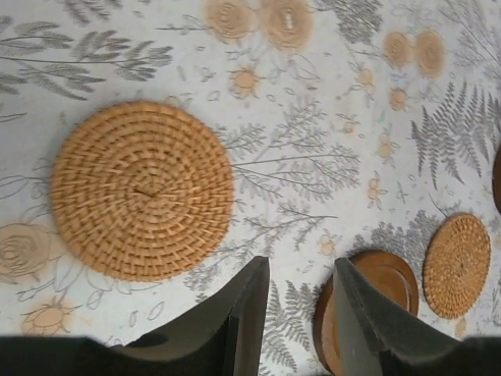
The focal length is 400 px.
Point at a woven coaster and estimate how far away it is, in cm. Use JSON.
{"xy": [142, 186], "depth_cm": 21.4}
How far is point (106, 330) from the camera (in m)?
0.218
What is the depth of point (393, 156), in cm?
33.1
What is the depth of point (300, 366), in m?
0.301
